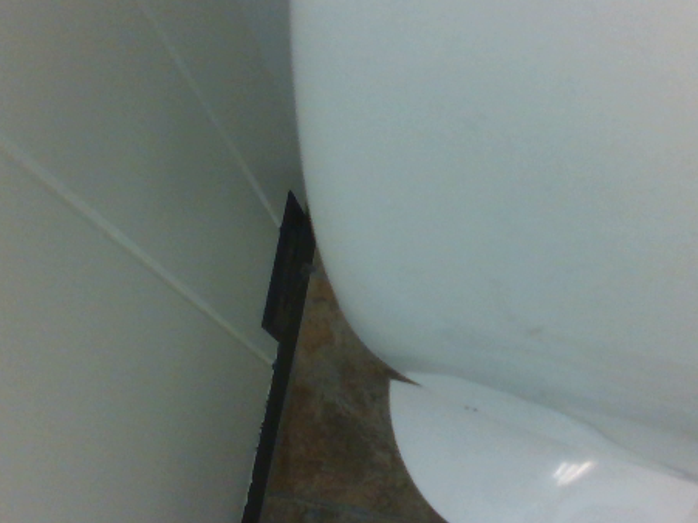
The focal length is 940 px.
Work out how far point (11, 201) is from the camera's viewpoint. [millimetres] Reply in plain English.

The estimated depth of point (11, 201) from the camera is 333 mm.

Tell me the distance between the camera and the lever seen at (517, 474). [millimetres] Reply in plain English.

Measured from the camera, the lever seen at (517, 474) is 194 mm away.

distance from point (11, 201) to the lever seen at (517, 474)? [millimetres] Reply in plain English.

Between point (11, 201) and the lever seen at (517, 474), the distance is 217 mm.

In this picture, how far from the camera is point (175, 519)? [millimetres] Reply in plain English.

Point (175, 519) appears at a camera distance of 584 mm.

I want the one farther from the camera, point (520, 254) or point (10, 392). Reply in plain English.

Of point (520, 254) and point (10, 392), the camera is farther from point (10, 392).

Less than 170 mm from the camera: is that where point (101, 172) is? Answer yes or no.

No

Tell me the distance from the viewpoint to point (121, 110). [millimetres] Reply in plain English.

Point (121, 110) is at a depth of 407 mm.

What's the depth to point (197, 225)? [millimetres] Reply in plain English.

The z-distance from the camera to point (197, 225) is 527 mm.

